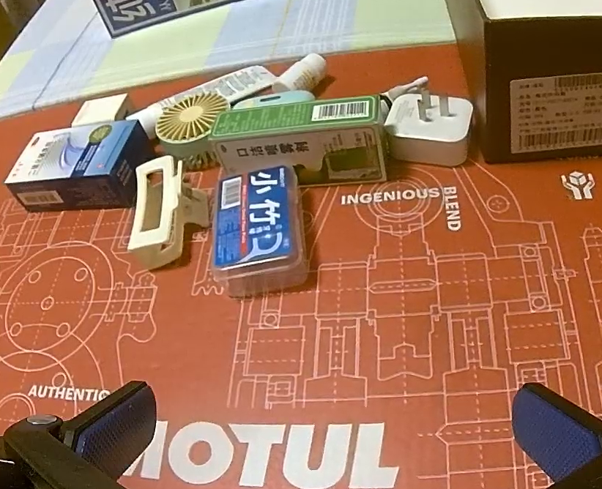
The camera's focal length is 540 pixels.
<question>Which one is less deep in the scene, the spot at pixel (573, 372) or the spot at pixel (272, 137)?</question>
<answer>the spot at pixel (573, 372)</answer>
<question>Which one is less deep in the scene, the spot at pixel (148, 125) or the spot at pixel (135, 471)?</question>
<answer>the spot at pixel (135, 471)</answer>
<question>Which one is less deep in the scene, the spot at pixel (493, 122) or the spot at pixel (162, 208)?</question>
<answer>the spot at pixel (493, 122)</answer>
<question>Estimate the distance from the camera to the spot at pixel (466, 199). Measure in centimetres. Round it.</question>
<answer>35cm</answer>
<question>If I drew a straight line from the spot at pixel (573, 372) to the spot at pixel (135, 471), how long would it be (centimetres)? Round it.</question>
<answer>25cm</answer>
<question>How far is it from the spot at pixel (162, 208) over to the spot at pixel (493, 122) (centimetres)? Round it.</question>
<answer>24cm</answer>
